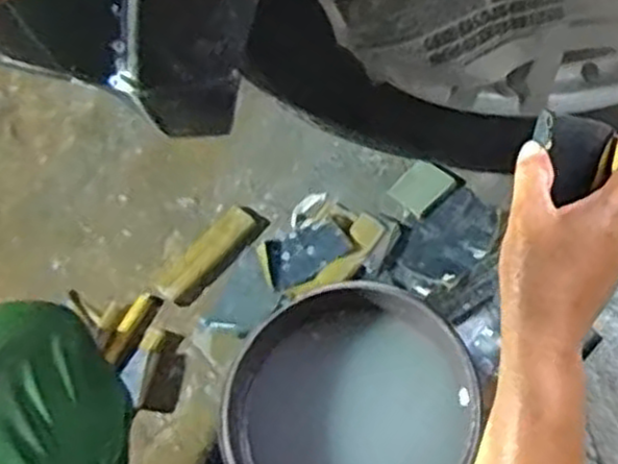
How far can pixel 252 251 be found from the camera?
3.425 ft

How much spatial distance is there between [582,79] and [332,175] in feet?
1.167

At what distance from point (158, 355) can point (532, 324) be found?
0.629m

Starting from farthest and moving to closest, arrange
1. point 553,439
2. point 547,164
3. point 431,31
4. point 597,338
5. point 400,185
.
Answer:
point 400,185
point 597,338
point 431,31
point 547,164
point 553,439

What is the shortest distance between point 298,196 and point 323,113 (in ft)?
0.594

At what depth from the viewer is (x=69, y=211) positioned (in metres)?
1.121

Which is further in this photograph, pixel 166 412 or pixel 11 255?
pixel 11 255

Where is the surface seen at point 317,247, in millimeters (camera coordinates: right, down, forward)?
(12, 20, 1032)

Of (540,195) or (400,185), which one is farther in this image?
(400,185)

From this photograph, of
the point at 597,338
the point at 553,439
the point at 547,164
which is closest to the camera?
the point at 553,439

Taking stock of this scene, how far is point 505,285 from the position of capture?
484mm

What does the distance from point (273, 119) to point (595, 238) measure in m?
0.718

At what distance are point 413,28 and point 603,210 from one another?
0.372 metres

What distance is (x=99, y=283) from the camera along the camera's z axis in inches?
42.59

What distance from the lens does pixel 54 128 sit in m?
1.176

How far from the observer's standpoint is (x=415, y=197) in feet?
3.452

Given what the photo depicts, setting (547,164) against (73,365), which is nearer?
(547,164)

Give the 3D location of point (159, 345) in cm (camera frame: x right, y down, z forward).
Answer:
(-17.7, 13.6, 100.7)

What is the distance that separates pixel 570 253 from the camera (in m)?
0.464

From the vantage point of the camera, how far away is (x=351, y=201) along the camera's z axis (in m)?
1.065

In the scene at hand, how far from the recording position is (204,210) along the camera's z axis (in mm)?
1090

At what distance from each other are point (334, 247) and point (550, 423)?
59.7 cm

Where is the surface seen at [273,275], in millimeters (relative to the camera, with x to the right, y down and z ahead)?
(-43, 55, 1025)
